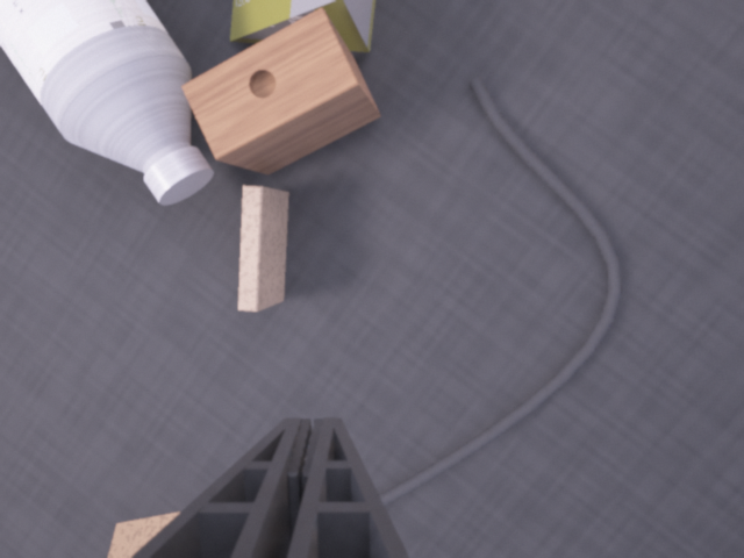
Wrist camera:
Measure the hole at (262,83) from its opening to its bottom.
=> 6 millimeters.
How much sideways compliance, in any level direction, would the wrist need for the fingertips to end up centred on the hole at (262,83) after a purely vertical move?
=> 117 millimeters.
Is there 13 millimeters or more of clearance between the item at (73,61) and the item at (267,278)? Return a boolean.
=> True
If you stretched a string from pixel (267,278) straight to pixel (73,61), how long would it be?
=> 127 millimeters.
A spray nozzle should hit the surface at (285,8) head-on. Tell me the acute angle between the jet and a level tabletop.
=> 46°.
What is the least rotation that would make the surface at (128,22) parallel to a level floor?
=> 54°.
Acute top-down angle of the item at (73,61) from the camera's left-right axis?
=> 55°.
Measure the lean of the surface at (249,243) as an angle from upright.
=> 90°.
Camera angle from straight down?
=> 10°.
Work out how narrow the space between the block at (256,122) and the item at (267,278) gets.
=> 9 millimeters.
